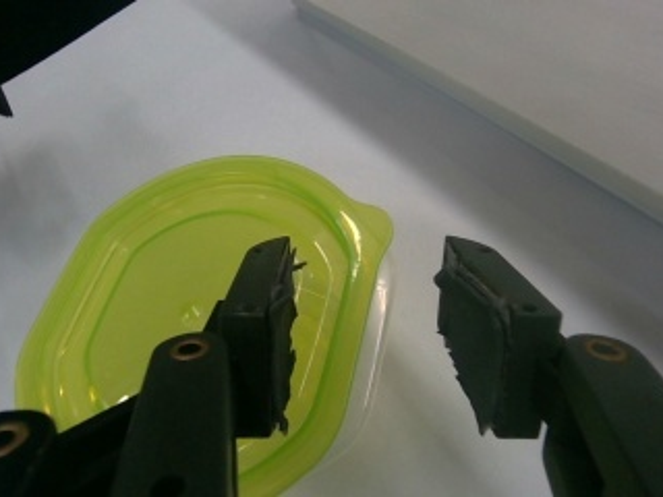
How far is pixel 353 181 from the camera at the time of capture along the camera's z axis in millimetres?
207

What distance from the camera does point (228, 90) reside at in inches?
10.47

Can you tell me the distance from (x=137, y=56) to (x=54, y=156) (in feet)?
0.297

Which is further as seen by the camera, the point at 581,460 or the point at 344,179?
the point at 344,179

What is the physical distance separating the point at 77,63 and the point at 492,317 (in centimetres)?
37.1

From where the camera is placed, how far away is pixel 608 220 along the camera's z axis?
0.538ft

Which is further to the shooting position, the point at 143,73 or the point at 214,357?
the point at 143,73

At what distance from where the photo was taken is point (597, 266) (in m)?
0.158

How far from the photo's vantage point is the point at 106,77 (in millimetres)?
312

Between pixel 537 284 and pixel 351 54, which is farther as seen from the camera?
pixel 351 54

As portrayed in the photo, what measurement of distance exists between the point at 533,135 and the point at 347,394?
0.409 feet

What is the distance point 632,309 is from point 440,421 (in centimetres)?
7.3

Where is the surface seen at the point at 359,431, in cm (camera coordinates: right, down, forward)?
(1.0, 6.3, 15.4)

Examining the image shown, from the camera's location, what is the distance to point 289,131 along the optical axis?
0.234 metres

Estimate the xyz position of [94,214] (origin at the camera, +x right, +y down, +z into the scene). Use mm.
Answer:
(-132, -19, 248)

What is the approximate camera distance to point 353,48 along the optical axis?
0.250 meters

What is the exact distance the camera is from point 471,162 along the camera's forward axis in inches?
7.60
